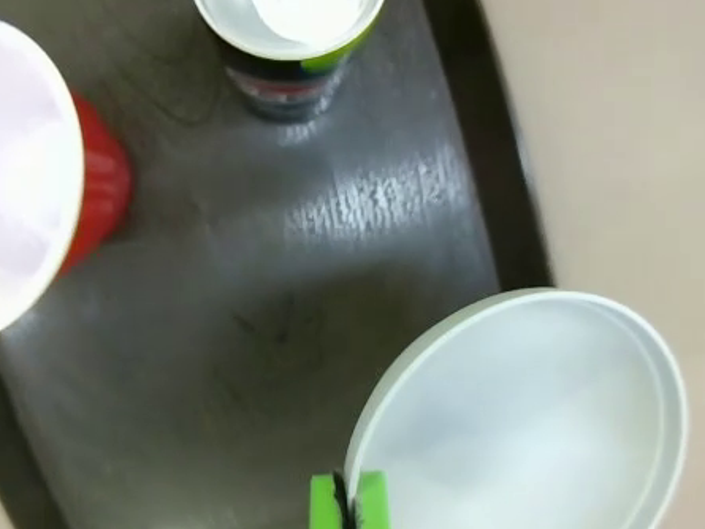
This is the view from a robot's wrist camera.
Operator: Which one is more in the foreground, the shallow white bowl at (523, 439) or the spot at pixel (95, 91)?
Robot: shallow white bowl at (523, 439)
Operator: Which one is more in the foreground, the spot at pixel (335, 399) or the spot at pixel (404, 450)?
Robot: spot at pixel (404, 450)
Operator: Which one is more in the foreground, the spot at pixel (645, 526) or the spot at pixel (704, 491)?
Robot: spot at pixel (645, 526)
Operator: Which one is more in the foreground, the spot at pixel (452, 217) or the spot at pixel (469, 496)?
Robot: spot at pixel (469, 496)
Operator: Straight-line distance, the spot at pixel (95, 91) to the shallow white bowl at (523, 439)? I need it in inches.
Robot: 9.2
Operator: How much distance lies between the spot at pixel (335, 399) and the spot at pixel (404, 450), point to point? I need it in inches.
Robot: 4.3
Operator: Next, the distance between the spot at pixel (704, 491) and the spot at pixel (452, 217). I need it in inches.
Robot: 10.5
